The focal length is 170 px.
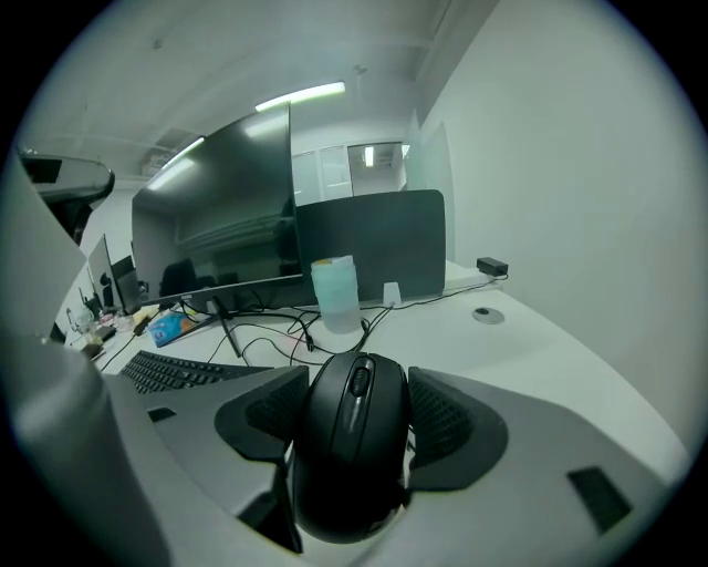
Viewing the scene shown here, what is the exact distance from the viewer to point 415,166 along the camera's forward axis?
7.514 feet

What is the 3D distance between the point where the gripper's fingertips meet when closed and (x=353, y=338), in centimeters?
21.4

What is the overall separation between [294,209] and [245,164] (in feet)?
0.52

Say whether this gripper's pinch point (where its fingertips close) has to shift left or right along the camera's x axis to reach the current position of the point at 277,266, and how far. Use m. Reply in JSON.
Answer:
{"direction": "left", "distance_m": 0.153}

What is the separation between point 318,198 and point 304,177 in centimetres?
48.0

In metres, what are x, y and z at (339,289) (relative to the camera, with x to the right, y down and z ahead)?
(-0.034, 0.010, 0.312)

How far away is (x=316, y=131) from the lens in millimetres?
2418

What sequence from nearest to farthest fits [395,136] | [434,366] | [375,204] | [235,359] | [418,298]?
[434,366] < [235,359] < [375,204] < [418,298] < [395,136]

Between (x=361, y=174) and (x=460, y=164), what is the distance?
187.6 centimetres

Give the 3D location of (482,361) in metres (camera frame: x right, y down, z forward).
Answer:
(0.192, 0.118, 0.208)

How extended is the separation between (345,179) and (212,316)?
3004 mm

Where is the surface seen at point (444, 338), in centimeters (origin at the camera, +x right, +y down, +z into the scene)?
(15.8, 9.8, 27.9)

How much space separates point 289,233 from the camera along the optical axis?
300 millimetres

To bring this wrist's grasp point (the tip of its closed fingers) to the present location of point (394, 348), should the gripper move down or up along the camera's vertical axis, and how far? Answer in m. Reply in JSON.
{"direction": "down", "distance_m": 0.057}

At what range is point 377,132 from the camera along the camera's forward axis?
242.5 cm

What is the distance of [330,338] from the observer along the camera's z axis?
1.054 feet

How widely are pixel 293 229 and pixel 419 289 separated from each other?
33.2 cm

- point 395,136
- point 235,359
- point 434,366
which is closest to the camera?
point 434,366

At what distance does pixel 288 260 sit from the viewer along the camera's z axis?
31.3 cm

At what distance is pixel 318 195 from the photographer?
2793 millimetres

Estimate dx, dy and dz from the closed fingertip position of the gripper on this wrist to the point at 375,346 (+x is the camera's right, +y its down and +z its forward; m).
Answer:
(0.039, 0.056, 0.180)

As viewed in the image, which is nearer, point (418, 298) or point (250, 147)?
point (250, 147)

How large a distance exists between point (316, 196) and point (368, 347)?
313.0 cm

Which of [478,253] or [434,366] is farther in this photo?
[478,253]

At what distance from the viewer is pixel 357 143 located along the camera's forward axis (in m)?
2.50

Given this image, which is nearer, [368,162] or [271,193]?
[271,193]

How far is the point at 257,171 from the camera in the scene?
10.58 inches
